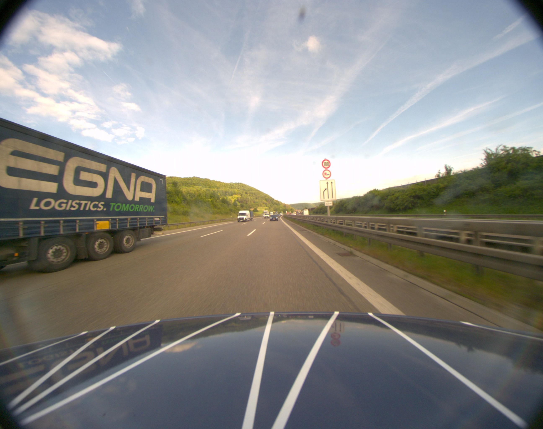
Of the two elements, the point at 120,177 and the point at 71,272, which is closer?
the point at 71,272

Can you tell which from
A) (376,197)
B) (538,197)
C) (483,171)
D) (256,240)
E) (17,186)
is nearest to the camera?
(17,186)

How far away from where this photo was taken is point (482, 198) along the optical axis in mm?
24180

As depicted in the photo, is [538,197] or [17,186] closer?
[17,186]

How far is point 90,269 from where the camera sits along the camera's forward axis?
6.41m

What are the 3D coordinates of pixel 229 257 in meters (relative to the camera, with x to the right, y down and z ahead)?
(-1.70, 1.60, 7.55)

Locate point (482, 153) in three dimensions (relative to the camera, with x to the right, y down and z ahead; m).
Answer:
(31.75, -9.54, 28.85)

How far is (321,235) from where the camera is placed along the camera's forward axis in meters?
12.1

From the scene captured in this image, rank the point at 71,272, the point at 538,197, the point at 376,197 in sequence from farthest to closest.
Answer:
the point at 376,197, the point at 538,197, the point at 71,272

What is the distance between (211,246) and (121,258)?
383cm

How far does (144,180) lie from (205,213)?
4502cm

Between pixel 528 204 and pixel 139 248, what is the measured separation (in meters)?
35.5

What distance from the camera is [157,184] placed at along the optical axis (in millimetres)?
10578

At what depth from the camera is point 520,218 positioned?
55.7 feet

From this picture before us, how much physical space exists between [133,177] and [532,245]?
11.8m

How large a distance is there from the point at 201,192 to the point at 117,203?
2534 inches

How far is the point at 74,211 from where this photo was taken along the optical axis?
6150 millimetres

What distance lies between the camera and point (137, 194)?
29.5ft

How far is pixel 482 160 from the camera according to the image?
28.4 metres

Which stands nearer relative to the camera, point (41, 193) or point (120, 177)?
point (41, 193)

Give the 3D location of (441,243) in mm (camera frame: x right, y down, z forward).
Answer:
(4924, 775, 5562)

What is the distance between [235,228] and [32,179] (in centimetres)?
1846

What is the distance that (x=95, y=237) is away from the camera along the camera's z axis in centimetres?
697
